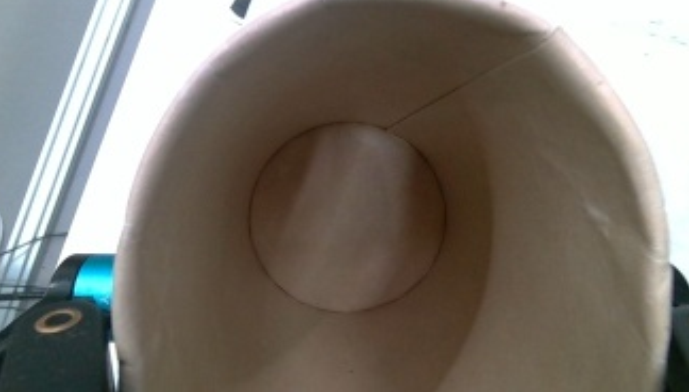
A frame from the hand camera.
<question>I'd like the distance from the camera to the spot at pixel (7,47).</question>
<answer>109.6 centimeters.</answer>
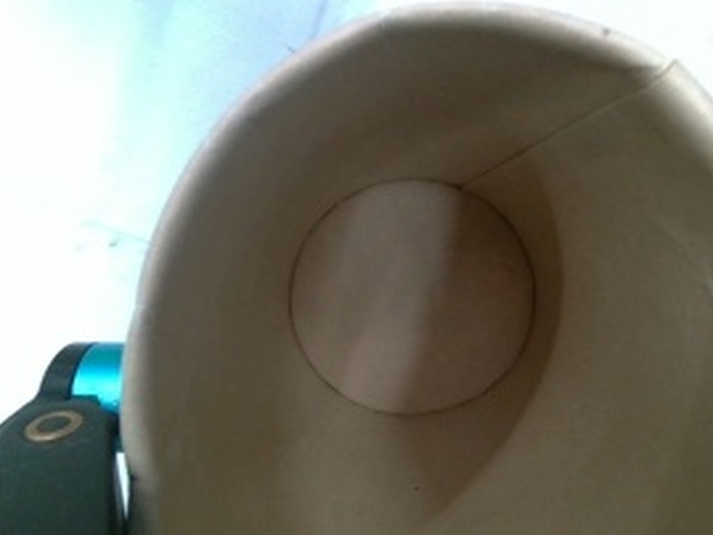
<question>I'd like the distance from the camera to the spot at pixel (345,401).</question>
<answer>11.6 centimeters.</answer>
